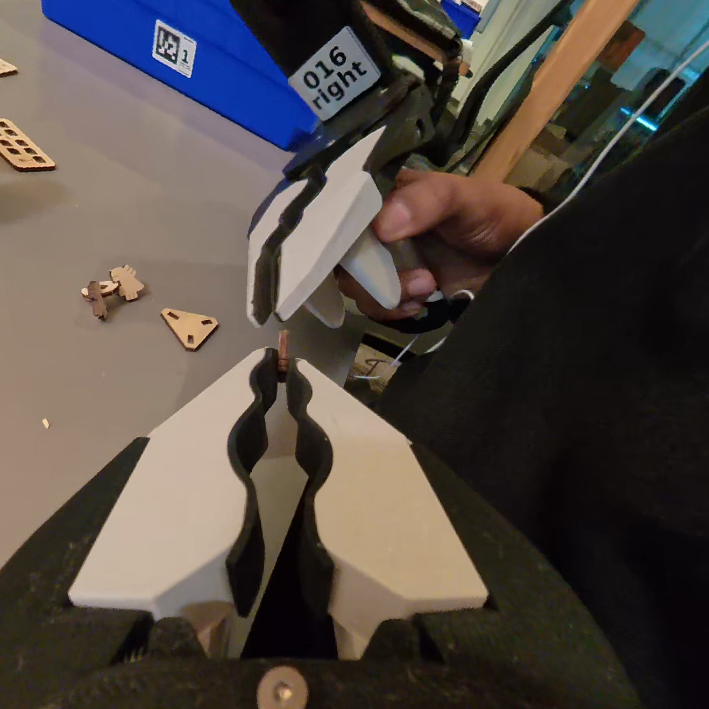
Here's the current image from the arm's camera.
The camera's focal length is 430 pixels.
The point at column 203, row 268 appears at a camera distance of 262 millimeters.
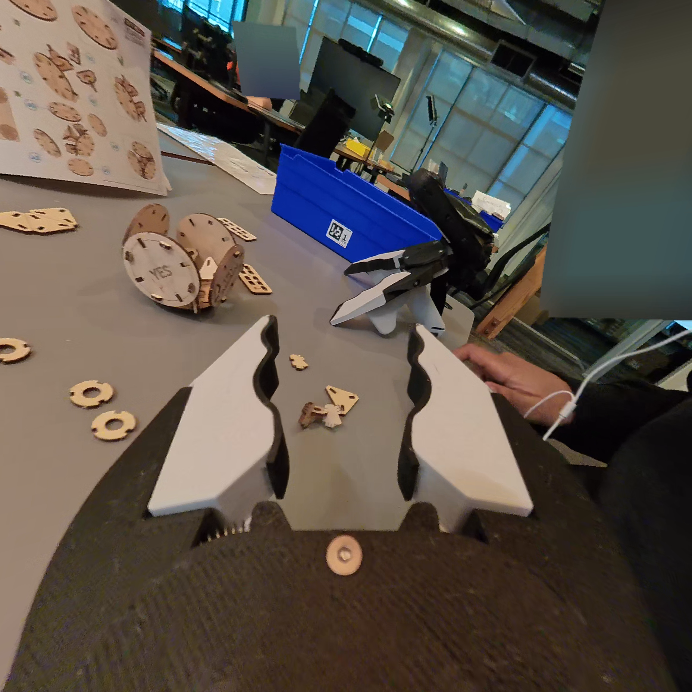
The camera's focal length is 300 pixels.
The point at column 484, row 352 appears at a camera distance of 361 millimeters.
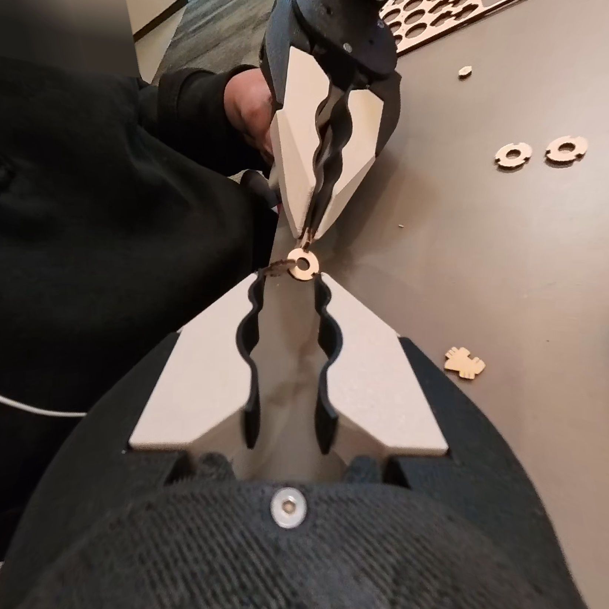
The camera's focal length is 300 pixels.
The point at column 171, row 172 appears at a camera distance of 240 millimeters.
